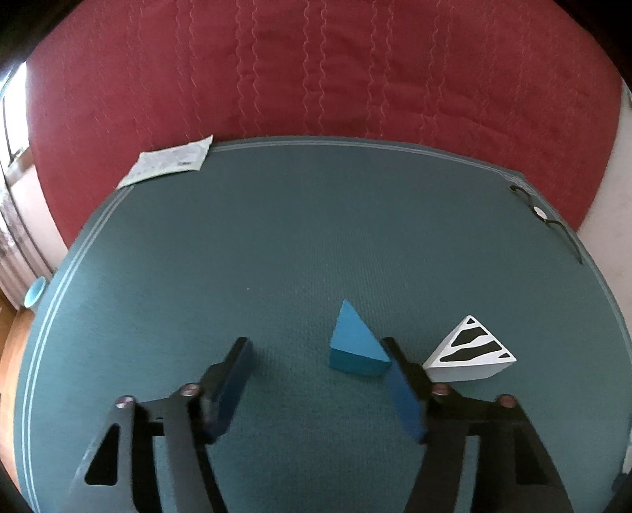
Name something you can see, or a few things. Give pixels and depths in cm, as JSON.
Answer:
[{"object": "paper sheet", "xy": [170, 164], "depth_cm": 26.9}, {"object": "blue triangular block", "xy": [356, 347], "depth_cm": 10.2}, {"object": "red quilt", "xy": [316, 71], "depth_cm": 26.2}, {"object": "teal mat", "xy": [277, 237], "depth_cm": 18.4}]

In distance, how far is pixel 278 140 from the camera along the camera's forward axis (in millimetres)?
321

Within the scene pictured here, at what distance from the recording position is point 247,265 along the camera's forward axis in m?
0.165

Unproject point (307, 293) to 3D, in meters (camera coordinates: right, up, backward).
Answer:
(-0.006, -0.010, -0.152)

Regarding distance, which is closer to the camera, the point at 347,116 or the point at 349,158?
the point at 349,158

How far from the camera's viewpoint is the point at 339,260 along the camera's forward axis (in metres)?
0.172

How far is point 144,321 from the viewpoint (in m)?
0.131

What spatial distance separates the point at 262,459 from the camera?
8.9 cm

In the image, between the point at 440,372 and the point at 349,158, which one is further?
the point at 349,158

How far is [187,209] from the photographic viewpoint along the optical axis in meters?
0.208

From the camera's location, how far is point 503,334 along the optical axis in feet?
0.438

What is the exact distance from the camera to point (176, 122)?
0.942 ft

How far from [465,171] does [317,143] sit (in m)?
0.234

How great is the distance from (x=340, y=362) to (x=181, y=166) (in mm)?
309

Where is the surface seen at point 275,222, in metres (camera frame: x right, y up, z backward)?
(-0.034, 0.045, -0.196)

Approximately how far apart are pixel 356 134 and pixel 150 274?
0.350 meters

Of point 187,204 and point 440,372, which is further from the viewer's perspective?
point 187,204

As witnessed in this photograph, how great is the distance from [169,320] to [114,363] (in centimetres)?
5.1
